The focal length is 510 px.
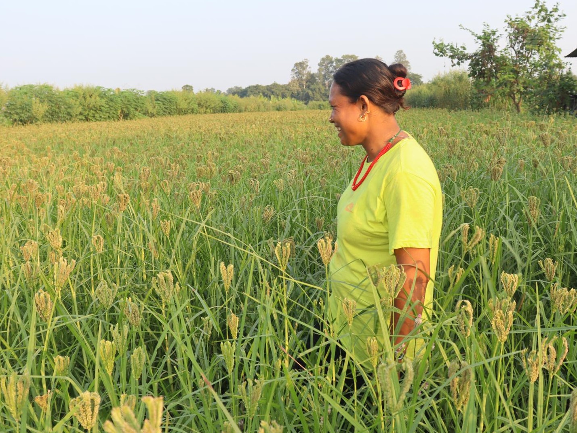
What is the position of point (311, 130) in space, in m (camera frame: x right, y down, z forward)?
(0.41, -1.51, 9.02)

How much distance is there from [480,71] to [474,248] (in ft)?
73.5

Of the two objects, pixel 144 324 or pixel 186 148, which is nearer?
pixel 144 324

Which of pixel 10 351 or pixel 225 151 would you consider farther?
pixel 225 151

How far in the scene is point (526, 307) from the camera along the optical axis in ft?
6.44

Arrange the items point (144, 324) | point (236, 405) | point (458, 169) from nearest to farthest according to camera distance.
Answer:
point (236, 405)
point (144, 324)
point (458, 169)

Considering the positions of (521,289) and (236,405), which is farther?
(521,289)

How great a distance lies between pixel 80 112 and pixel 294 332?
2980 cm

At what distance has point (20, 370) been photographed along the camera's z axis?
1.75m

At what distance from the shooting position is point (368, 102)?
2.09 m

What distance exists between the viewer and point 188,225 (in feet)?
10.0

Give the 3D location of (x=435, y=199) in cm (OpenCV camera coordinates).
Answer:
(53, -6, 183)

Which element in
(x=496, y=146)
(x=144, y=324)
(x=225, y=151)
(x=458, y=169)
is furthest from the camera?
(x=225, y=151)

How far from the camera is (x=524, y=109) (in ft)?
68.3

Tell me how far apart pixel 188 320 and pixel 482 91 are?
23498 millimetres

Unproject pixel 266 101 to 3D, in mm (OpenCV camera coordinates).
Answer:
(-2030, -10575, 47291)

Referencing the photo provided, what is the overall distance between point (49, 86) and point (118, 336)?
30.6m

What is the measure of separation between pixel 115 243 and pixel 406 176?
1.53 m

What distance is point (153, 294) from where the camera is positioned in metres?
2.39

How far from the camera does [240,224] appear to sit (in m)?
3.03

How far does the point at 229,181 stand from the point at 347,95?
55.8 inches

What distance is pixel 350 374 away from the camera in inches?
79.5

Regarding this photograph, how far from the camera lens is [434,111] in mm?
19179
